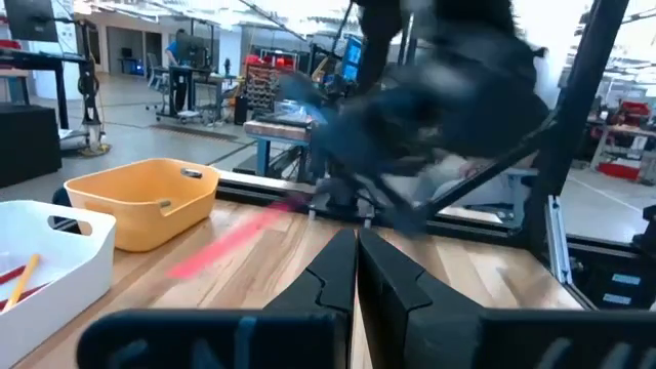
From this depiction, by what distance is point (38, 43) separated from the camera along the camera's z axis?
3.273 meters

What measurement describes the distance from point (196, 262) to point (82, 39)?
436.1 centimetres

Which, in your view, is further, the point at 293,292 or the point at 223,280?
the point at 223,280

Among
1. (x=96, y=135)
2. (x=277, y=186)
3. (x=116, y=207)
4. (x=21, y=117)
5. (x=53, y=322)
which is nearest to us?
(x=53, y=322)

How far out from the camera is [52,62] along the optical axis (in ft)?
11.001

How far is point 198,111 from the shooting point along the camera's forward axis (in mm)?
5065

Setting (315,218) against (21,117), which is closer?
(315,218)

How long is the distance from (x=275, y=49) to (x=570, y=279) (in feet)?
15.858

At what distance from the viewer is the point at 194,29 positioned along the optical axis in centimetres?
465.8

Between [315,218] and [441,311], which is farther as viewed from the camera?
[315,218]

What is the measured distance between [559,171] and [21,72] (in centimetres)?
417.8

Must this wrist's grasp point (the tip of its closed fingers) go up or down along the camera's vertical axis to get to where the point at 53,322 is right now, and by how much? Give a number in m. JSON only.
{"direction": "down", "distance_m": 0.105}

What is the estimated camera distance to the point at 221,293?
395 mm

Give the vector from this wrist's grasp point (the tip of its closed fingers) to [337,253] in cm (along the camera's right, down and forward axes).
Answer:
(-0.8, -0.2, -2.6)

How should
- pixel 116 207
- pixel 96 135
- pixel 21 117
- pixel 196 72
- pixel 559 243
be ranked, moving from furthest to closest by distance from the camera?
pixel 196 72
pixel 96 135
pixel 21 117
pixel 559 243
pixel 116 207

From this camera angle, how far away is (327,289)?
0.066 metres

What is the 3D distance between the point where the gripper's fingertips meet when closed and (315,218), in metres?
0.528

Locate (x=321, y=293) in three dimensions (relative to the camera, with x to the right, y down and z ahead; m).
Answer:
(-0.002, 0.020, 0.064)

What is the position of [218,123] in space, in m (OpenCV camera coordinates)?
(-1.732, -0.991, 5.154)

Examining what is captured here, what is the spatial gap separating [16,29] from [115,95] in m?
1.823

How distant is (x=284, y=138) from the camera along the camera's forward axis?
1.681 metres

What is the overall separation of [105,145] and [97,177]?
371.3 cm

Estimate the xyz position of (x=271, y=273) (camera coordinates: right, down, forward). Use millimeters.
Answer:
(-80, 116, 447)

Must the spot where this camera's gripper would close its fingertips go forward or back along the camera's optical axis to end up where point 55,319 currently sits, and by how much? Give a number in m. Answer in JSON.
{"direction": "forward", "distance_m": 0.195}

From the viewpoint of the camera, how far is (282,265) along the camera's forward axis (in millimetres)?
466

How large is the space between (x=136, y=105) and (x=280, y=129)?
4.407 m

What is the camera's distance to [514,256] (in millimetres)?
585
